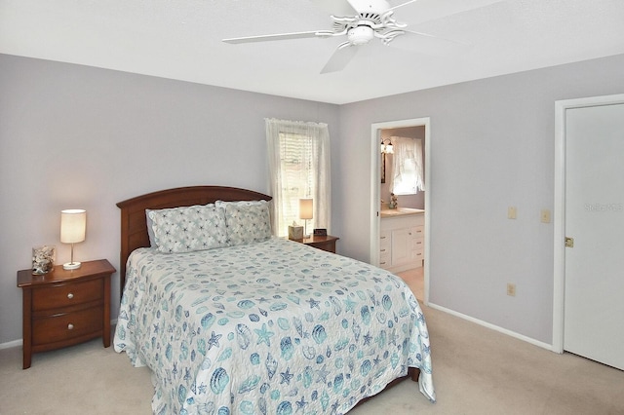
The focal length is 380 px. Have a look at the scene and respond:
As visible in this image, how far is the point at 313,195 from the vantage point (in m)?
4.88

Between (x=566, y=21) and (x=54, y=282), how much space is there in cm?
385

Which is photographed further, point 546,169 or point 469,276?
point 469,276

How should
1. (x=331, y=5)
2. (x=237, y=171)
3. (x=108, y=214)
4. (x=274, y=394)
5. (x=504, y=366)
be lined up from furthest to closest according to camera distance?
1. (x=237, y=171)
2. (x=108, y=214)
3. (x=504, y=366)
4. (x=274, y=394)
5. (x=331, y=5)

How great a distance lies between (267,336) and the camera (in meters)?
1.94

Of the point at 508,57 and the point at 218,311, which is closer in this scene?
the point at 218,311

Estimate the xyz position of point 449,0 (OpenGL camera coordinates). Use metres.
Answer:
(0.66, 0.99, -1.81)

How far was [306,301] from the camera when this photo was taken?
7.18ft

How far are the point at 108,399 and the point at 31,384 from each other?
2.05 feet

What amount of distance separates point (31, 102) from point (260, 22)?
7.09 ft

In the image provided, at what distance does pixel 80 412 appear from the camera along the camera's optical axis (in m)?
2.29

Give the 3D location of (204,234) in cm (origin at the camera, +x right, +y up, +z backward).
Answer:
(-99, -25, -347)

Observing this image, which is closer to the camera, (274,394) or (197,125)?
(274,394)

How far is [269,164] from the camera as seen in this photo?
441 cm

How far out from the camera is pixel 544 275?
322cm

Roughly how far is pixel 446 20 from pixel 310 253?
202cm

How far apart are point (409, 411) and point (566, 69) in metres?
2.86

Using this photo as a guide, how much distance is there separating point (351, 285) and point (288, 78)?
7.13ft

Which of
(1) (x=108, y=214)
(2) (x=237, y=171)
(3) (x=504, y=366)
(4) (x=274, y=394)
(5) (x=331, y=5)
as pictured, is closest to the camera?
(5) (x=331, y=5)

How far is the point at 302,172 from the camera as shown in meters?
4.74

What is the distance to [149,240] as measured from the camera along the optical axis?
3607mm

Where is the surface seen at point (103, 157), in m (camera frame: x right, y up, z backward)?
(-1.88, 0.45, -3.41)

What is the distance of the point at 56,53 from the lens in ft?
9.63
